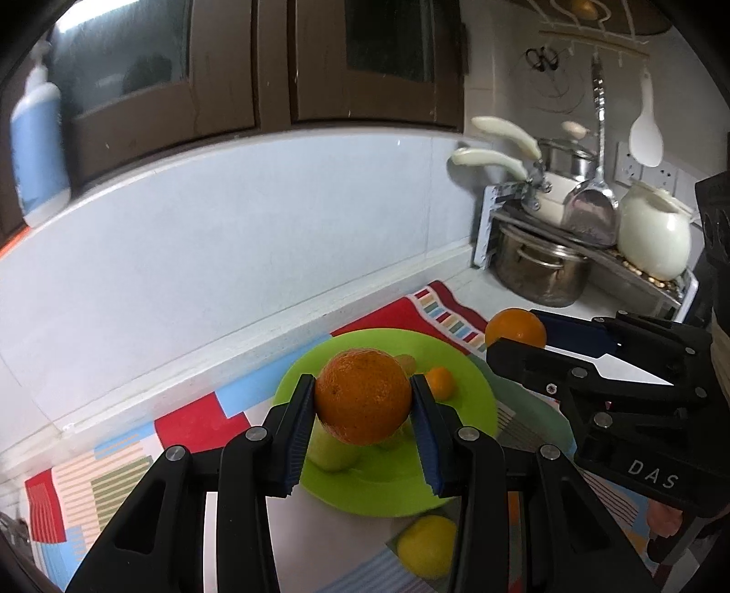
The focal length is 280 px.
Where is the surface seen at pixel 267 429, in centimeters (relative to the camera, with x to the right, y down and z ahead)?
(-2.9, 3.8, 7.8)

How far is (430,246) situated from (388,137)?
0.197m

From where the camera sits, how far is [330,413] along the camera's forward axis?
0.097m

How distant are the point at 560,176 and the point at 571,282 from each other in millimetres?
177

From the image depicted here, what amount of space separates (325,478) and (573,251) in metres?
0.448

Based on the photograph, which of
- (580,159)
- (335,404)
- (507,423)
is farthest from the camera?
(580,159)

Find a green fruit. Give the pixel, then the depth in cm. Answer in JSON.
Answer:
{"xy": [333, 452], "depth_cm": 19.7}

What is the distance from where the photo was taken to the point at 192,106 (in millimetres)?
192

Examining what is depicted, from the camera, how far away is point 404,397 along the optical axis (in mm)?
102

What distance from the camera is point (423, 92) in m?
0.352

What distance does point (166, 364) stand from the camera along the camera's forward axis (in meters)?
0.243

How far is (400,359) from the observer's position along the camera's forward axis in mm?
296

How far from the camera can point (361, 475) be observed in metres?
0.209

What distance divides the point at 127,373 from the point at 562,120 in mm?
753

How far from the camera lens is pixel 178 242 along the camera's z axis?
20.4 cm

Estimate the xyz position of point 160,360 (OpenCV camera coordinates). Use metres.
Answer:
(-0.212, 0.054, 0.236)

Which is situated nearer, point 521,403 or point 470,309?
point 521,403

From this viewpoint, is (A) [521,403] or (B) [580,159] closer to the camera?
(A) [521,403]

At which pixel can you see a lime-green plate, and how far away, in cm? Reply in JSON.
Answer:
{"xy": [388, 488], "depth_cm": 19.6}

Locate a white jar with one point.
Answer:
(653, 237)
